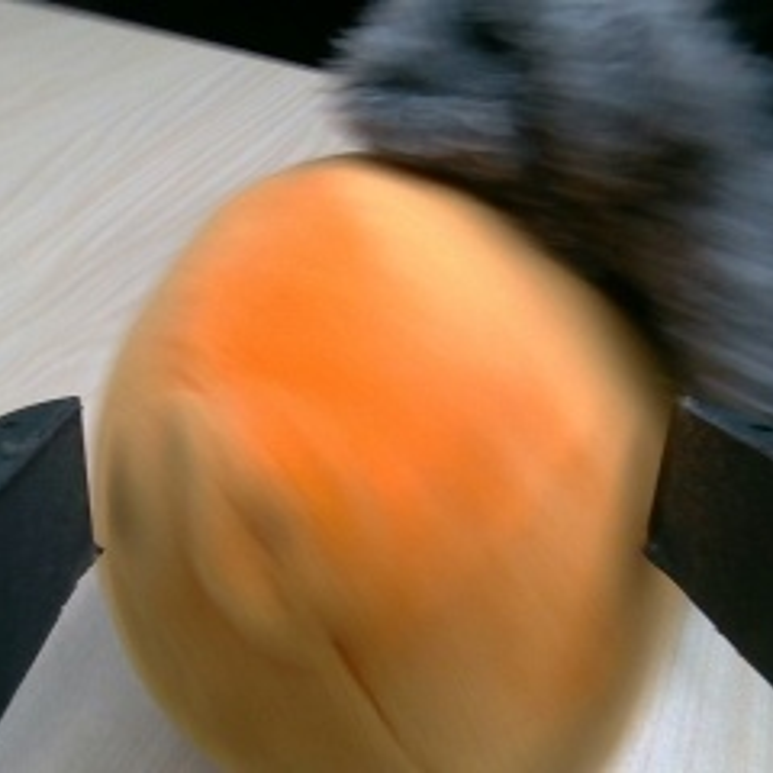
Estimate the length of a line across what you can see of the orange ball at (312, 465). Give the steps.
Physical span: about 7.8 cm
Edge pixels: (98, 465), (655, 465)
Span in the image = 655 - 98 = 557 px
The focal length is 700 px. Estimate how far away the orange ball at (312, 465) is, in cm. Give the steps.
Distance = focal length * physical span / span in the image = 700 * 7.8 / 557 = 9.8 cm
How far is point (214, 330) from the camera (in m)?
0.10
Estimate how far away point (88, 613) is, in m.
0.18
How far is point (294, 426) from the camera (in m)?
0.10
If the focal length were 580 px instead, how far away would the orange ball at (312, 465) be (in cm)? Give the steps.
Distance = focal length * physical span / span in the image = 580 * 7.8 / 557 = 8.1 cm
